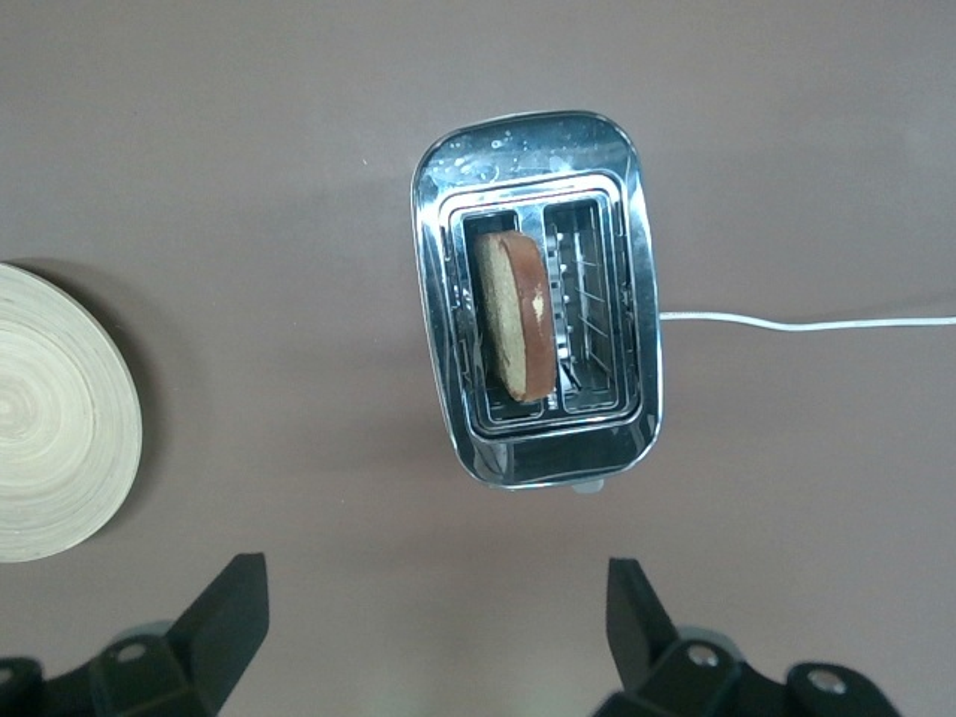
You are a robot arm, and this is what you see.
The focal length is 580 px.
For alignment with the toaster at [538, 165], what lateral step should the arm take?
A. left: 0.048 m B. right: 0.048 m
B
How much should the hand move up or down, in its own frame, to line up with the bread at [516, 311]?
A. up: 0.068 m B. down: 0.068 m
A
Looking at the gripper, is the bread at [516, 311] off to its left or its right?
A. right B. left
A
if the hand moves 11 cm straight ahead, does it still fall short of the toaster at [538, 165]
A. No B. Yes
B
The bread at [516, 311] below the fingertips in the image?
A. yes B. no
B
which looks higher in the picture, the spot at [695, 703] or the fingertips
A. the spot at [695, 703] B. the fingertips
B
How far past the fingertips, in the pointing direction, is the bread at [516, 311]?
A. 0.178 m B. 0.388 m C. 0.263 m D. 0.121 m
A
